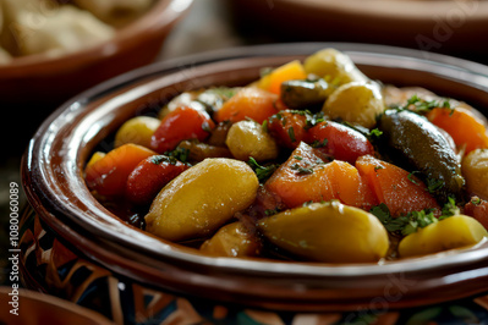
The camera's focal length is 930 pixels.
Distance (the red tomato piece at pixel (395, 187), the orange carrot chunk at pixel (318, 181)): 3.8 centimetres
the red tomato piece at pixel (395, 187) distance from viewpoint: 44.7 centimetres
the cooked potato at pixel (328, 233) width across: 2.7 centimetres
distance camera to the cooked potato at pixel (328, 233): 41.0 centimetres
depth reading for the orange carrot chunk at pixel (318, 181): 44.0 centimetres
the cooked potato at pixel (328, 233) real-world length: 5.8 centimetres
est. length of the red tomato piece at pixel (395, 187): 4.5 centimetres
